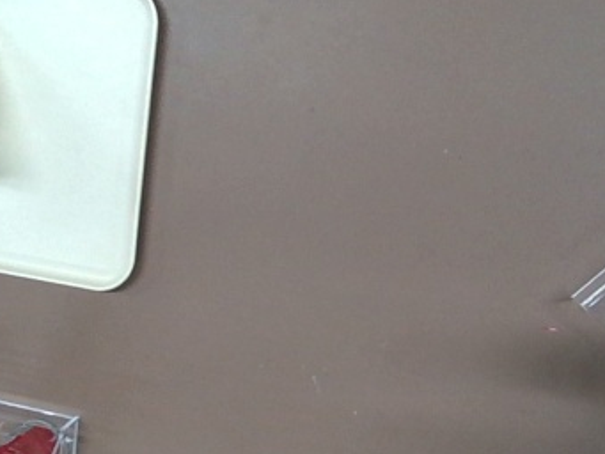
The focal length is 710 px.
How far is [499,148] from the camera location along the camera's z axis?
0.58 meters

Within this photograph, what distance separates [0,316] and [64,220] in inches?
4.36

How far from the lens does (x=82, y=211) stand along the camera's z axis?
2.004 feet

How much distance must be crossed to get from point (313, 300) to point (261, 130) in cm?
15.0

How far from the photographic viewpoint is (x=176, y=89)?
59.2 centimetres

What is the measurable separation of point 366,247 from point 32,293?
0.30m

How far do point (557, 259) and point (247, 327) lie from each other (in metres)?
0.27

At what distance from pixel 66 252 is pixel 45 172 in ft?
0.23

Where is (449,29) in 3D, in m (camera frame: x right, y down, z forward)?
(0.115, -0.153, 0.570)

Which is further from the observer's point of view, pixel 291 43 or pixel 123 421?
pixel 123 421

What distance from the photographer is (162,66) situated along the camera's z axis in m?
0.59

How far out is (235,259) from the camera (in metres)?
0.61

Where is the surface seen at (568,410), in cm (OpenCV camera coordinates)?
(23.2, 16.0, 60.4)

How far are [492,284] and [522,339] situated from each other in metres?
0.06

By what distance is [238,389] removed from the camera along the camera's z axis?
2.048 ft

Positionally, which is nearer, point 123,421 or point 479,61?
point 479,61

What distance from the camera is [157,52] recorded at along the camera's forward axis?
1.930 feet

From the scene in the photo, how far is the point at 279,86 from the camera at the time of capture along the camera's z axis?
1.919ft

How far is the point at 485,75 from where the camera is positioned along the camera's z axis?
57.2 centimetres

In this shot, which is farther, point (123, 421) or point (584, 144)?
point (123, 421)

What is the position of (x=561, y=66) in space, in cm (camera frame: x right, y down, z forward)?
(20.1, -12.4, 56.8)
